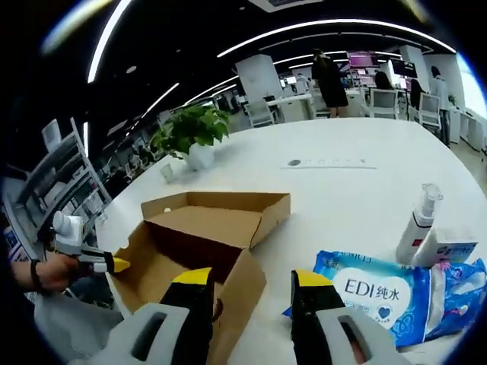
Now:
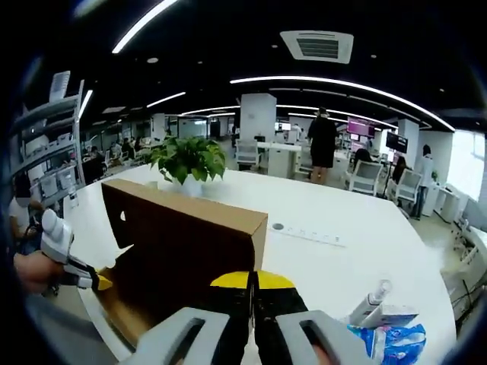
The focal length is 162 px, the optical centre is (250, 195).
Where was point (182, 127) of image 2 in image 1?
hidden
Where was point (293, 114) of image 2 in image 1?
[294, 67]
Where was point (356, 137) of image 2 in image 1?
[363, 71]
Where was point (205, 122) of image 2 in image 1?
[211, 103]
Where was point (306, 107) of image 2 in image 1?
[303, 56]
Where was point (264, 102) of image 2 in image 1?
[260, 63]
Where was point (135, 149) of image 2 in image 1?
[152, 151]
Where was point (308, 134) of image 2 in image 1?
[312, 77]
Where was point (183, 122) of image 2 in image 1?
hidden
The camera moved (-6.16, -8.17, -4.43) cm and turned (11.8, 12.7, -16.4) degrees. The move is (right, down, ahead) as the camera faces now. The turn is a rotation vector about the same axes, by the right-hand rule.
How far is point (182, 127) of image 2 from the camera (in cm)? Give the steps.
Same point in image 1: hidden, so can't triangulate
Depth by eye ≈ 525.7 cm
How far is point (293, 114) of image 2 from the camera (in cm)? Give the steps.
Same point in image 1: (294, 67)
Lens distortion: too large to triangulate
Depth by eye ≈ 544.0 cm
